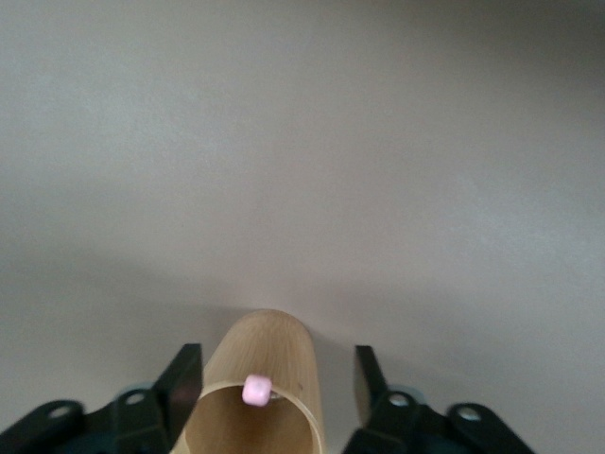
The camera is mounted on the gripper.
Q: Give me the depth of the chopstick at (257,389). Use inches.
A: It's about 7.0 inches away.
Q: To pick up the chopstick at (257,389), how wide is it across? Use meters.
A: Around 0.014 meters across.
